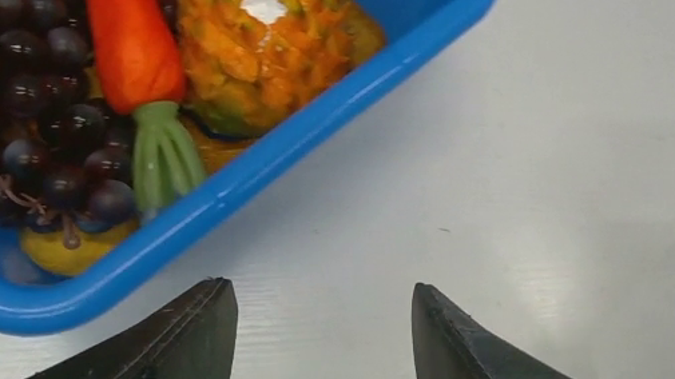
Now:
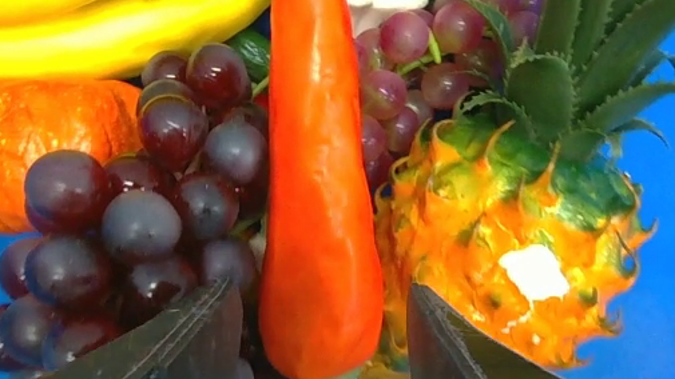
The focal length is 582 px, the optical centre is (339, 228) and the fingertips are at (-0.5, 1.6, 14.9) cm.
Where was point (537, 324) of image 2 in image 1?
[278, 40]
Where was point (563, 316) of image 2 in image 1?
[292, 30]
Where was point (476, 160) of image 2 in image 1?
out of view
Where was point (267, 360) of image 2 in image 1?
[113, 110]
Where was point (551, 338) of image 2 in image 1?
[291, 49]
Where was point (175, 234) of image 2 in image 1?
[20, 4]
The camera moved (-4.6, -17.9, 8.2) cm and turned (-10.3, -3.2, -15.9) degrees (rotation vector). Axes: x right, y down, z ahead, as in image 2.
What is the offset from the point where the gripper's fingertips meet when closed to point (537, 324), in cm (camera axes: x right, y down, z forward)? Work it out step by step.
Same point in image 1: (278, 40)
Lens distortion: small
Corrected for the turn = (278, 40) rotated by (10.3, 3.2, 15.9) degrees = (380, -88)
Disparity in y = -88 - 324 = -412 px
Pixels from centre = -88 - 228 = -316 px
Depth = (focal length · move down - pixels from centre · move ahead) / disparity = (582 · (-17.9) - (-316) · 8.2) / (-412) = (-10417.8 - (-2591.2)) / (-412) = -7826.6 / (-412) = 19.0 cm
Right of the camera = (x - centre x) · depth / focal length = (537 - 339) · 19.0 / 582 = 6.5 cm
Down from the camera = (y - centre y) · depth / focal length = (324 - 228) · 19.0 / 582 = 3.1 cm
From the fingertips = (right, down, depth) - fingertips = (6.5, 3.1, 19.0) - (-0.5, 1.6, 14.9) = (7.0, 1.5, 4.1) cm
Would the fingertips close on that exact spot? no
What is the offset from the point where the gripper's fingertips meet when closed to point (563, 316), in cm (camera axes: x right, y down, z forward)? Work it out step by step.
Same point in image 1: (292, 30)
Lens distortion: small
Corrected for the turn = (292, 30) rotated by (10.3, 3.2, 15.9) degrees = (398, -96)
Disparity in y = -96 - 316 = -412 px
Pixels from centre = -96 - 228 = -324 px
Depth = (focal length · move down - pixels from centre · move ahead) / disparity = (582 · (-17.9) - (-324) · 8.2) / (-412) = (-10417.8 - (-2656.8)) / (-412) = -7761 / (-412) = 18.8 cm
Right of the camera = (x - centre x) · depth / focal length = (563 - 339) · 18.8 / 582 = 7.2 cm
Down from the camera = (y - centre y) · depth / focal length = (316 - 228) · 18.8 / 582 = 2.8 cm
From the fingertips = (right, down, depth) - fingertips = (7.2, 2.8, 18.8) - (-0.5, 1.6, 14.9) = (7.7, 1.2, 3.9) cm
Would the fingertips close on that exact spot? no
